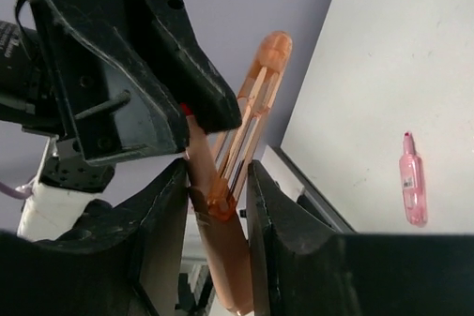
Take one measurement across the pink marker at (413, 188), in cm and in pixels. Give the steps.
Physical span ≈ 11.9 cm
Edge pixels: (406, 132), (418, 226)
Span in pixels = √((418 − 406)² + (226 − 132)²) = 95 px
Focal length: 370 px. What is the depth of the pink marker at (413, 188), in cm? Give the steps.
Depth = focal length × physical span ÷ span in pixels = 370 × 11.9 ÷ 95 = 46.3 cm
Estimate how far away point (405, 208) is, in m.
0.47
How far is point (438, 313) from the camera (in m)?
0.03
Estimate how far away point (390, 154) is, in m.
0.51
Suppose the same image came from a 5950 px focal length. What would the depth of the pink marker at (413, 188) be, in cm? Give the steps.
Depth = focal length × physical span ÷ span in pixels = 5950 × 11.9 ÷ 95 = 745.3 cm
